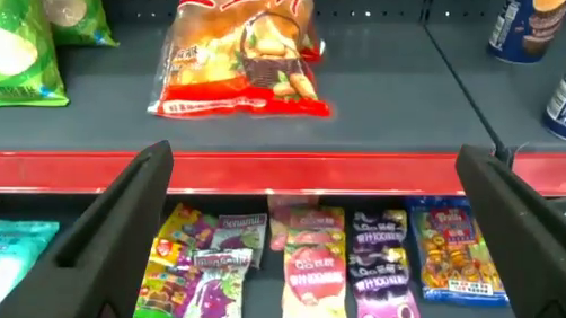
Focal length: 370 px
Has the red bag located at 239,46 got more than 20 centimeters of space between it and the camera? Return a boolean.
true
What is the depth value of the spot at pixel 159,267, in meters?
Its depth is about 0.678 meters.
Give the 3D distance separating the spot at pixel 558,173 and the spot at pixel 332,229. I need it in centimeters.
44.0 centimeters or so.
